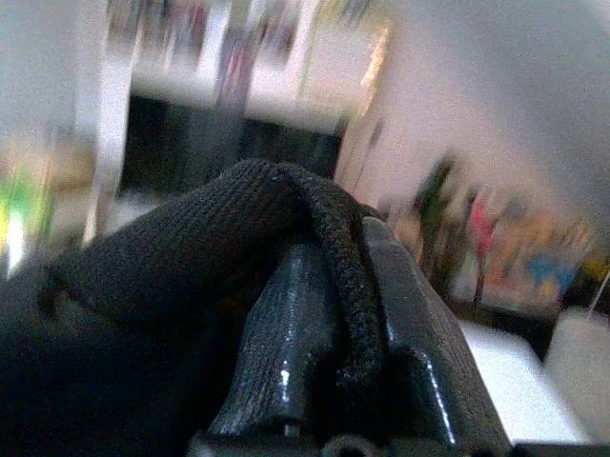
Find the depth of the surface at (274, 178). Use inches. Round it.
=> The camera is 3 in from the surface at (274, 178).
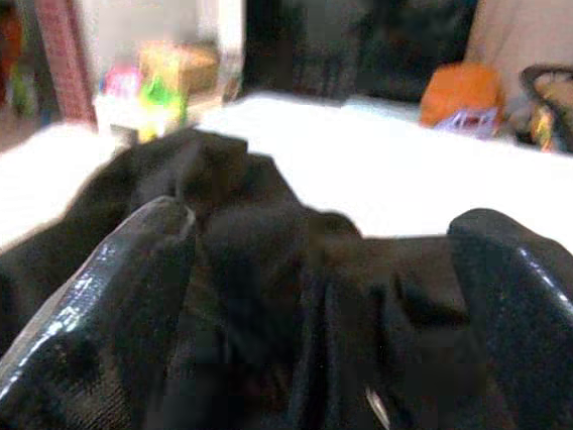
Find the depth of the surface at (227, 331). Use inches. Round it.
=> The camera is 6 in from the surface at (227, 331).
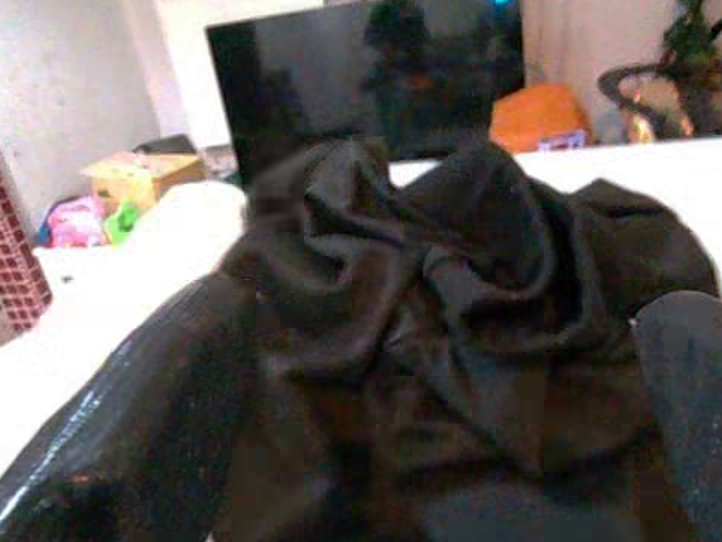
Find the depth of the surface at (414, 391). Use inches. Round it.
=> The camera is 10 in from the surface at (414, 391).
